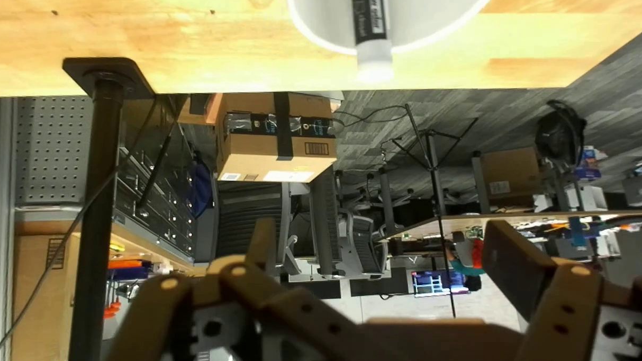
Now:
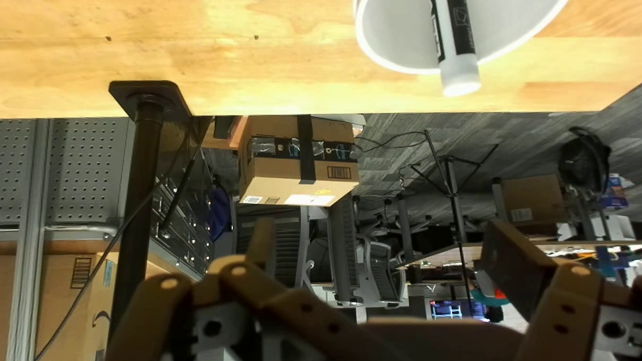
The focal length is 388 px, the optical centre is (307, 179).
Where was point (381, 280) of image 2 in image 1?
[363, 253]
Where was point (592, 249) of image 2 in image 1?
[565, 219]
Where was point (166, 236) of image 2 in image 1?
[145, 214]
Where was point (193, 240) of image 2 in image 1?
[174, 217]
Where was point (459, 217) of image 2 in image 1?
[438, 191]
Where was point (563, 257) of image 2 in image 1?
[538, 227]
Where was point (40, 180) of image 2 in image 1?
[7, 160]
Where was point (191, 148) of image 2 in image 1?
[168, 124]
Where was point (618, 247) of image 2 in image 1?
[590, 218]
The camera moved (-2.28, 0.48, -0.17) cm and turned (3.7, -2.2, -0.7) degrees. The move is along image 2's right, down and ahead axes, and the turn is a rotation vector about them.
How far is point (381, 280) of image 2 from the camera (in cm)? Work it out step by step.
Match in image 1: (363, 253)
Lens distortion: small
With the camera's turn undone = (363, 253) rotated by (-3.7, 2.2, 0.7) degrees = (378, 281)
Parallax in x = 378 - 381 = -3 px, too small to triangulate
Depth by eye ~ 365.3 cm
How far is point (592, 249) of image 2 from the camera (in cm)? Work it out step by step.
Match in image 1: (565, 219)
Lens distortion: small
With the camera's turn undone = (565, 219) rotated by (-3.7, 2.2, 0.7) degrees = (589, 249)
Parallax in x = 589 - 592 = -3 px, too small to triangulate
Depth by eye ~ 300.5 cm
